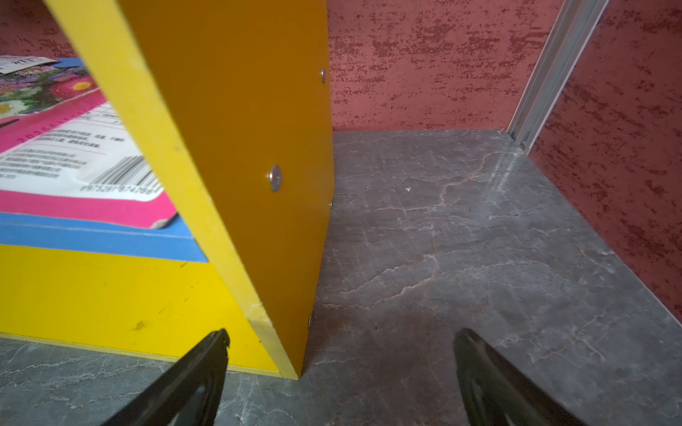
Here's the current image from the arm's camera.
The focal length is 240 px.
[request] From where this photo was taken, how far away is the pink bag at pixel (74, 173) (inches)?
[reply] 3.6 in.
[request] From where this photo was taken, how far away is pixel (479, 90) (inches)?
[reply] 15.5 in.
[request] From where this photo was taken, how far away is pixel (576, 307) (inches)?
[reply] 7.7 in.
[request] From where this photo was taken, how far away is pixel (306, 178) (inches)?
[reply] 6.1 in.
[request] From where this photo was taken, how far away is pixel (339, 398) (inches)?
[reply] 6.2 in.
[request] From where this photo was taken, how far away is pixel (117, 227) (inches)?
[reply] 3.0 in.
